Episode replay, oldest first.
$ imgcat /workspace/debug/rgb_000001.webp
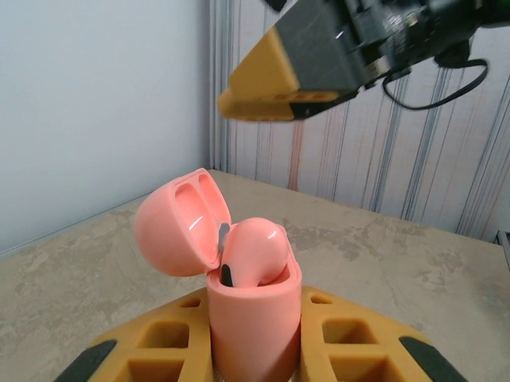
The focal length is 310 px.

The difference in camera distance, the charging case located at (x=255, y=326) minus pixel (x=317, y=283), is -40.9 cm.
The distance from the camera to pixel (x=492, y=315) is 42.4 cm.
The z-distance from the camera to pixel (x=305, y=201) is 73.9 cm.
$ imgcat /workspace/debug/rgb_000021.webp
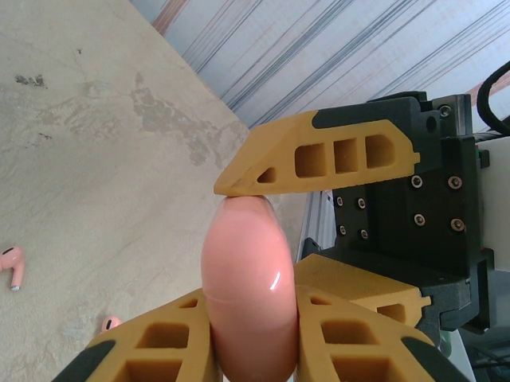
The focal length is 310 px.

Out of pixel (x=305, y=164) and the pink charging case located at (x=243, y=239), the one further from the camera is pixel (x=305, y=164).
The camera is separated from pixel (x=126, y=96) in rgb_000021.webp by 43.5 cm.
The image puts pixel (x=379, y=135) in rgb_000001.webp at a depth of 71.5 cm.
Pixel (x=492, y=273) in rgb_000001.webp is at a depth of 51.0 cm.
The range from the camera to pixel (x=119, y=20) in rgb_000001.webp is 65.4 cm.
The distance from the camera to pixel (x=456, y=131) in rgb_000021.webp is 11.9 cm.
